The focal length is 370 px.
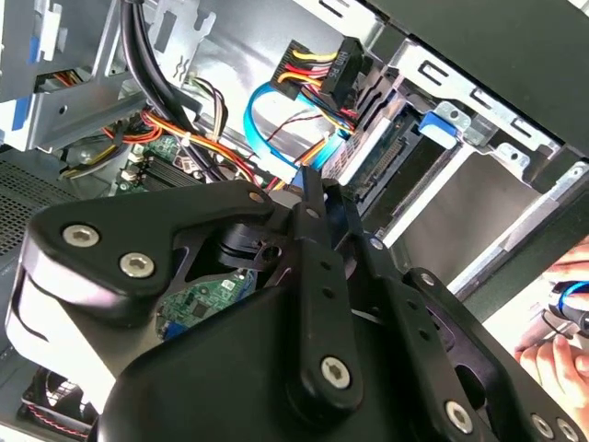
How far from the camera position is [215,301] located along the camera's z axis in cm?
41.7

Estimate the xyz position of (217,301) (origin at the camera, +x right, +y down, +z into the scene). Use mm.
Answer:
(-87, 95, 417)

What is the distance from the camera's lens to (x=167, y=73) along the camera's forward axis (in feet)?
0.849

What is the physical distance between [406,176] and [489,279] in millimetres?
67

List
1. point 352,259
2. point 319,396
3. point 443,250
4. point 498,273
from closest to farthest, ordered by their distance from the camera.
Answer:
1. point 319,396
2. point 352,259
3. point 498,273
4. point 443,250

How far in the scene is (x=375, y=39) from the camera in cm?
14.0

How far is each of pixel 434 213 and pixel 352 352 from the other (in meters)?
0.251

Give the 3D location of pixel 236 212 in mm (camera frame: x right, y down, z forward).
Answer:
(-16, -2, 101)

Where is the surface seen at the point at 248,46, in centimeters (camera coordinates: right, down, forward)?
(-3.7, -14.3, 30.0)

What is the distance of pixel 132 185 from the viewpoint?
33.9cm

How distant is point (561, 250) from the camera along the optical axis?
0.556 ft

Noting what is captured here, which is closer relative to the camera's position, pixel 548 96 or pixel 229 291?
pixel 548 96

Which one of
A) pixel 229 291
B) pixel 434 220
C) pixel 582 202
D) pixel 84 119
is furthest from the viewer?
pixel 229 291

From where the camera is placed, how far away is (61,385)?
12.98 inches

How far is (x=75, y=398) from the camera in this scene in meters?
0.328

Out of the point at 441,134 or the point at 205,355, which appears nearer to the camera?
the point at 205,355

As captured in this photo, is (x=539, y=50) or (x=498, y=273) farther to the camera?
(x=498, y=273)

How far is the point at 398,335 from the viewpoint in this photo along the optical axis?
3.22 inches

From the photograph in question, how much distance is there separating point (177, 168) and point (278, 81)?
0.170 meters

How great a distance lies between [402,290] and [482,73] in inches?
3.79

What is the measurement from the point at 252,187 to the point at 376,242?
0.047 metres

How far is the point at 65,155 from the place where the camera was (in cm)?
35.1
